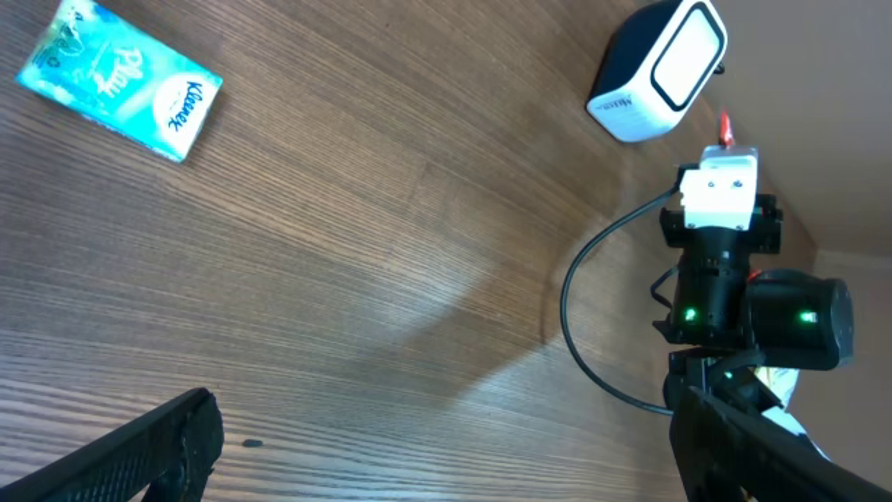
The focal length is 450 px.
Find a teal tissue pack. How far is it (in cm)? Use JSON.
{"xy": [101, 67], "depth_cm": 22.0}
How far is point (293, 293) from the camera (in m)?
0.316
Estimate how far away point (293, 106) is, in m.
0.301
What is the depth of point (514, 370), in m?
0.454
